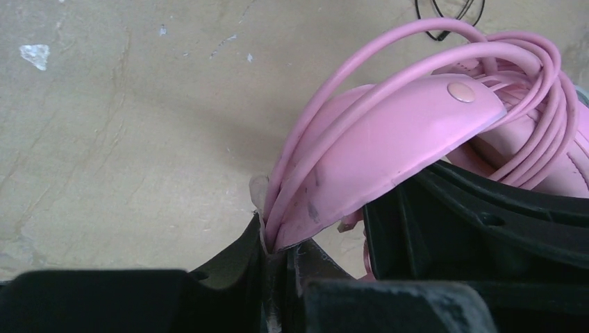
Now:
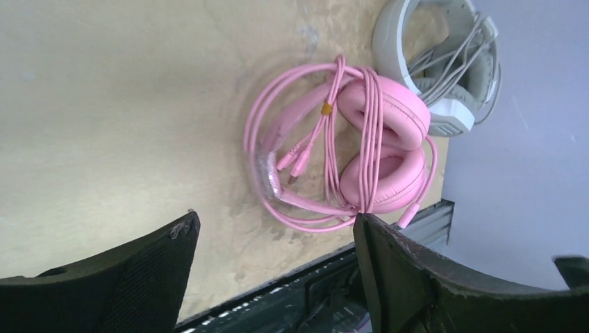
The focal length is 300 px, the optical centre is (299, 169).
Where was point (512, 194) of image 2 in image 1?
out of view
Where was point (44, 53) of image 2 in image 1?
[304, 54]
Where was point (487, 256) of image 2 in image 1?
out of view
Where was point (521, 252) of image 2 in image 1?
out of view
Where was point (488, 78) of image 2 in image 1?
out of view
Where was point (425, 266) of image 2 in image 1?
on the gripper
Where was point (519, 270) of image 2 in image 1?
out of view
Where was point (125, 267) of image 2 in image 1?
on the gripper
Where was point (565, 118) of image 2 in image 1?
out of view
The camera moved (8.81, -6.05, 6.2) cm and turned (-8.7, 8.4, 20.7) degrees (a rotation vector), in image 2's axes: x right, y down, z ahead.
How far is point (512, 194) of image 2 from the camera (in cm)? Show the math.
Same point in image 1: out of view, so can't triangulate
Depth by eye ≈ 53.5 cm
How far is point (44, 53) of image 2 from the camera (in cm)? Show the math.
Same point in image 1: (304, 54)
Lens distortion: small
With the camera's turn undone = (304, 54) rotated by (8.7, -8.4, -20.7) degrees = (206, 11)
Parallax in x = 206 - 44 = 162 px
Pixels from centre = 206 - 299 = -93 px
Depth = (focal length * move right - pixels from centre * move ahead) / parallax = (300 * 8.81 - (-93) * 6.2) / 162 = (2643 - (-576.6)) / 162 = 3219.6 / 162 = 19.9 cm
